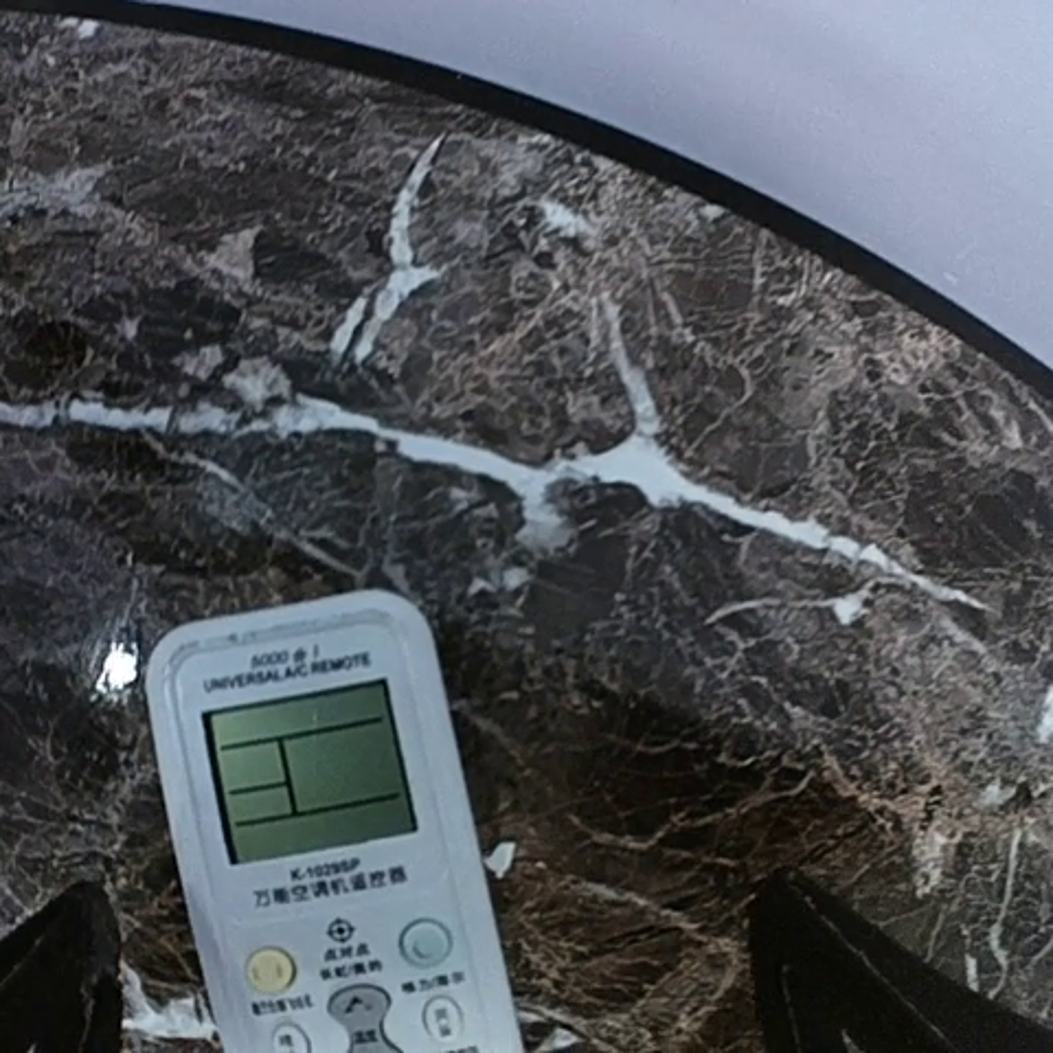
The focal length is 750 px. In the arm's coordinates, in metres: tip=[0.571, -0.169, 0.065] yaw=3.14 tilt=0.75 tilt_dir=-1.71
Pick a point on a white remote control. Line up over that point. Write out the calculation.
White remote control: pixel (325, 823)
Where the gripper would land: (425, 907)
Offset right in the picture ≈ -0.016 m
Offset up in the picture ≈ 0.014 m
Picture right, in the arm's axes = (cos(yaw), sin(yaw)) = (cos(3.14), sin(3.14)) = (-1.000, 0.002)
Picture up, in the arm's axes = (-sin(yaw), cos(yaw)) = (-0.002, -1.000)
Move = offset right × picture right + offset up × picture up = -0.016 × (-1.000, 0.002) + 0.014 × (-0.002, -1.000) = (0.016, -0.014) m
New position = tip + move = (0.571, -0.169) + (0.016, -0.014) = (0.587, -0.183) m
Distance to move = √(0.016² + (-0.014)²) = 0.021 m
Lined up before the move (within 0.02 m)? 0.021 ≥ 0.02, so no
